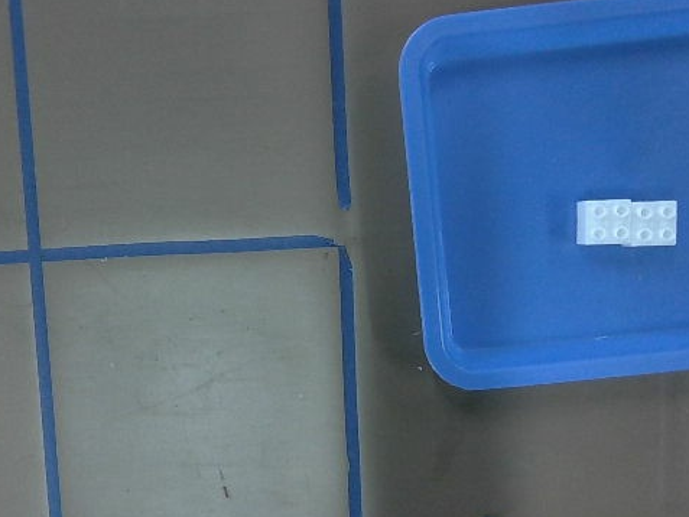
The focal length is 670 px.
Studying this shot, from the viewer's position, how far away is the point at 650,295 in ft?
1.708

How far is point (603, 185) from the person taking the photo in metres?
0.517

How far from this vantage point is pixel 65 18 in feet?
1.671

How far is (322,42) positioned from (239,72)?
67mm

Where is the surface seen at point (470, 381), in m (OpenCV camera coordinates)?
(0.092, 0.091, 0.491)

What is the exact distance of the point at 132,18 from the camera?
1.672ft

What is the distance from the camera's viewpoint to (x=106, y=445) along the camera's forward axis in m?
0.522

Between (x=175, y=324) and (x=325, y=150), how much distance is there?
0.179m

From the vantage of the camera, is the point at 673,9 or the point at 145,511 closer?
the point at 673,9

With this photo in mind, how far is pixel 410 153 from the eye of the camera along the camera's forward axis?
19.00 inches

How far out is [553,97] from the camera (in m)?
0.513

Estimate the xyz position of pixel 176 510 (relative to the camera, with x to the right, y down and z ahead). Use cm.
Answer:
(-13.5, 20.4, 52.5)

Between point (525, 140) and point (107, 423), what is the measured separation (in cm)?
39.3

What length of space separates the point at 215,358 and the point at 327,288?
10.4 cm

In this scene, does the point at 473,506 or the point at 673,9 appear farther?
the point at 473,506

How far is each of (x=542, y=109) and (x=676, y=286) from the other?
0.170 metres

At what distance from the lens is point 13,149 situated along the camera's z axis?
512 millimetres

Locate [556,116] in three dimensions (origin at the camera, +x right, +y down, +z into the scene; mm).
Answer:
(158, -106, 514)

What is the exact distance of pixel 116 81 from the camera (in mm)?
512

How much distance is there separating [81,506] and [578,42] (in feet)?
1.728
